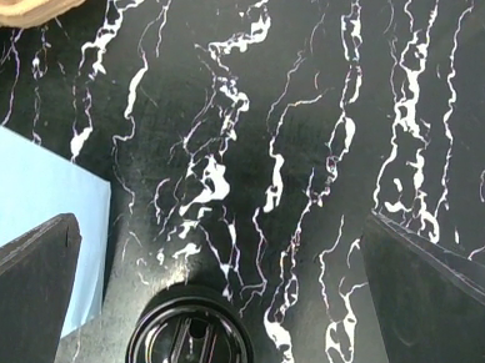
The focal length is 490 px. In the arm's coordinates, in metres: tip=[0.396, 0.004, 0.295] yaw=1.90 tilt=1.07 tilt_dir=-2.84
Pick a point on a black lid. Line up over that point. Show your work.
Black lid: pixel (190, 351)
Going straight down, the gripper lands at: (206, 249)
Offset right in the picture ~ -0.013 m
Offset up in the picture ~ -0.074 m
Picture right, in the arm's axes = (cos(yaw), sin(yaw)) = (cos(1.90), sin(1.90)) = (-0.323, 0.946)
Picture up, in the arm's axes = (-sin(yaw), cos(yaw)) = (-0.946, -0.323)
Move = offset right * picture right + offset up * picture up = -0.013 * (-0.323, 0.946) + (-0.074) * (-0.946, -0.323) = (0.074, 0.012) m
Target = tip + move = (0.396, 0.004) + (0.074, 0.012) = (0.470, 0.016) m
Length of the move = sqrt(0.074**2 + 0.012**2) = 0.075 m
Already lined up (within 0.02 m)? 0.075 >= 0.02, so no
